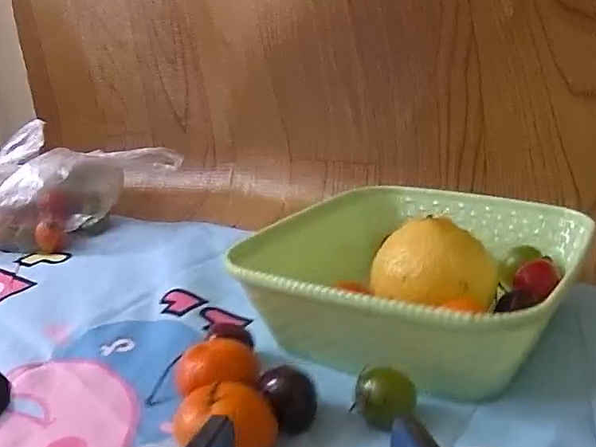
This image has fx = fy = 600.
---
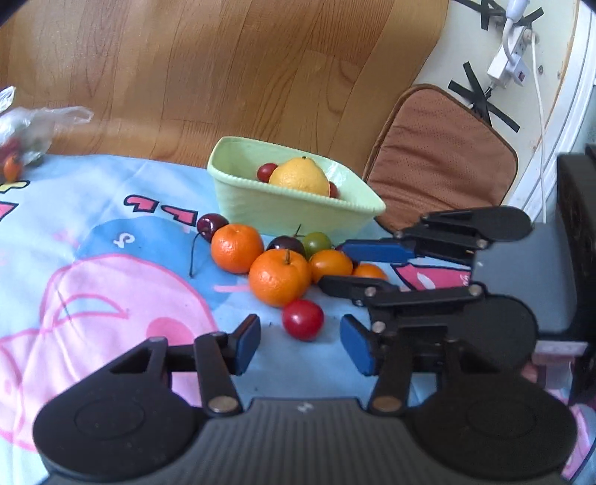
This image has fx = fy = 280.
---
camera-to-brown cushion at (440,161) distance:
43.0 centimetres.
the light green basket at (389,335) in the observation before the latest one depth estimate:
25.3 centimetres.
